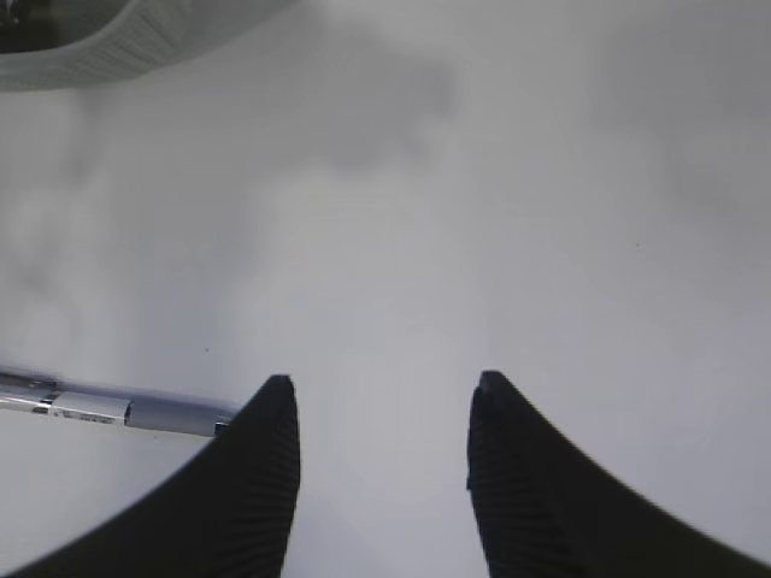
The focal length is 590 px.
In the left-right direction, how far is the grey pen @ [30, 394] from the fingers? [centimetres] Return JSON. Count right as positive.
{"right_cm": -15.5}
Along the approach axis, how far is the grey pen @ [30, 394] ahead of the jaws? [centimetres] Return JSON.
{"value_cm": 12.3}
